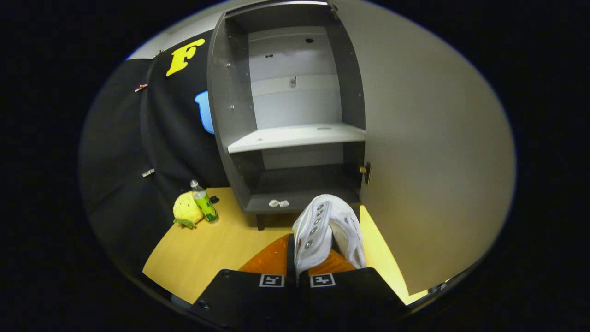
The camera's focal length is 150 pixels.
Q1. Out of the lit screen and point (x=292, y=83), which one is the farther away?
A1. The camera can't see the lit screen from here.

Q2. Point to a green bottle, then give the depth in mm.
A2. (x=203, y=202), 445mm

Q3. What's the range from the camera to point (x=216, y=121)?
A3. 272mm

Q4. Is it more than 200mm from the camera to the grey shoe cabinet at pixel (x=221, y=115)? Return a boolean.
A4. True

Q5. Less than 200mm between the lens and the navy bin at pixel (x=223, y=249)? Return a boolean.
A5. The camera can't see the navy bin from here.

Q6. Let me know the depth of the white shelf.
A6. 318mm

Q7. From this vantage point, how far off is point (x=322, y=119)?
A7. 554mm

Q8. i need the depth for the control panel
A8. I'd need a view that shows the control panel, and this one doesn't.

